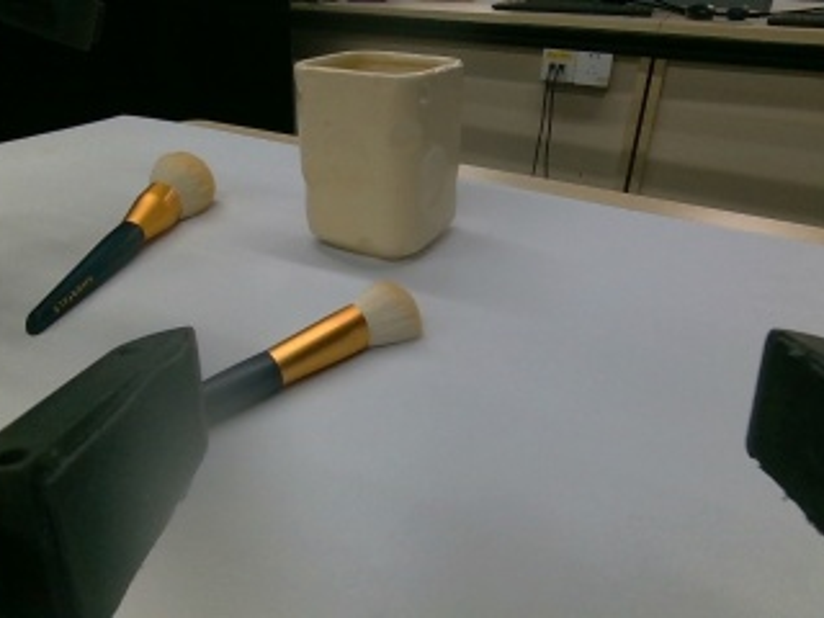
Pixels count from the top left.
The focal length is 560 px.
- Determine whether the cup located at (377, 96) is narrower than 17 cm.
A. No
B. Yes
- B. Yes
